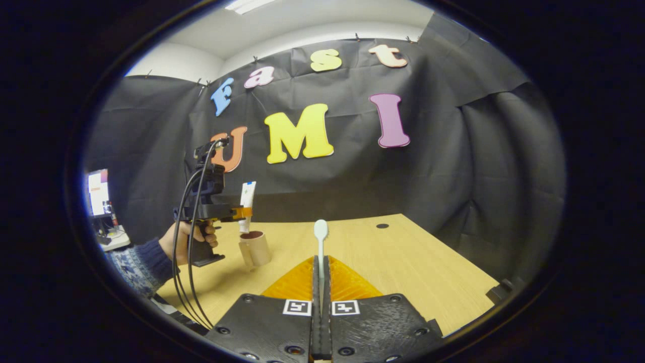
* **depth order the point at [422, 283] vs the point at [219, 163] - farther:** The point at [219, 163].
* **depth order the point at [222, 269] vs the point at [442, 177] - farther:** The point at [442, 177].
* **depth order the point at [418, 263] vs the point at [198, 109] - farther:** The point at [198, 109].
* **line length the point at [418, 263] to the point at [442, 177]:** 538 millimetres.
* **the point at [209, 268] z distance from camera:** 315 millimetres.
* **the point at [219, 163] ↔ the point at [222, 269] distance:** 829 millimetres.
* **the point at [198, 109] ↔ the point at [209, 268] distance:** 1417 millimetres.
